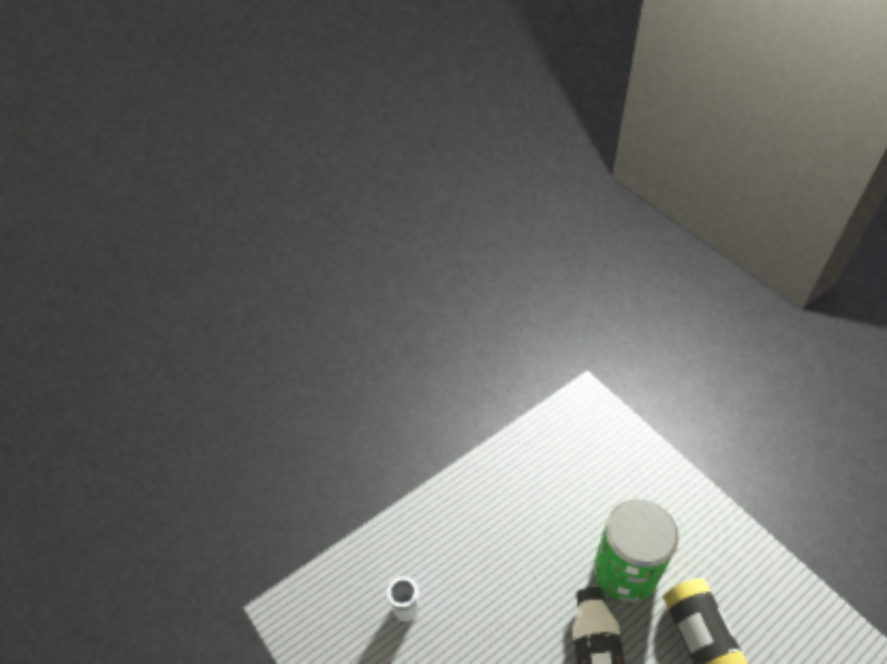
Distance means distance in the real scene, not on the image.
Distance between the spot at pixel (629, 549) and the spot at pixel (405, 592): 24.9 cm
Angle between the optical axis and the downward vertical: 40°
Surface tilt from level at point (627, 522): 0°
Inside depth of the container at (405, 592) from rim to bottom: 4.7 cm
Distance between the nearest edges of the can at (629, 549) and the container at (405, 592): 19.6 cm
